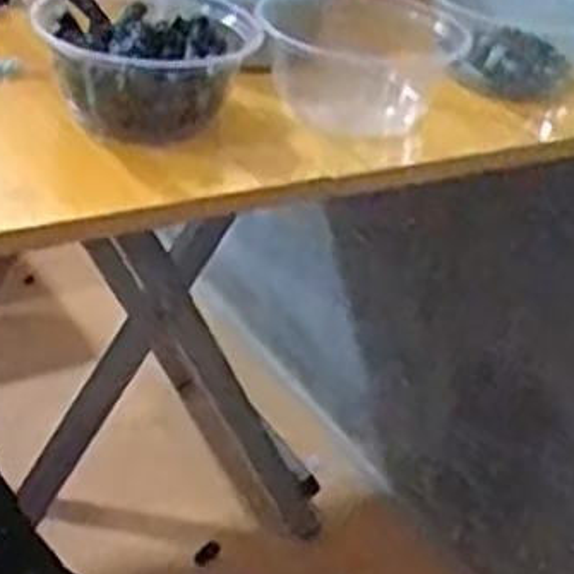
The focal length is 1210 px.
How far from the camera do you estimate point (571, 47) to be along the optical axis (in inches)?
37.24

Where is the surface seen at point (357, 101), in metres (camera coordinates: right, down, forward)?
(0.047, -0.125, 0.819)

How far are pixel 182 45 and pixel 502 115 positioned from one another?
259 mm

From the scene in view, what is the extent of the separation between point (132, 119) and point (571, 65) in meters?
0.349

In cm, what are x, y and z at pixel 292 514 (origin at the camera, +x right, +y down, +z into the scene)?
(0.5, 22.8, 120.4)

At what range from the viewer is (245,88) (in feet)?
2.604

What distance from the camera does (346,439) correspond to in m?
1.298

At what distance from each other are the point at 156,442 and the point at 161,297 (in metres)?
0.361

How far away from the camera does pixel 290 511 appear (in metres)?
1.208

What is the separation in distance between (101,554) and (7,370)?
376 mm

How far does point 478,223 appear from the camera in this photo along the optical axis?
110.6cm

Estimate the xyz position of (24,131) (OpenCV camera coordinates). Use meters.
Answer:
(-0.169, -0.101, 0.777)

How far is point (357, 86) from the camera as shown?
822 millimetres

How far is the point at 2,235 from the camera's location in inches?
24.04

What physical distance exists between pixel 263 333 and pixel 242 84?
31.09 inches

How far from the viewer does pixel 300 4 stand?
0.926m

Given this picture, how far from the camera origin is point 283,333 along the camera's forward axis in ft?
5.014
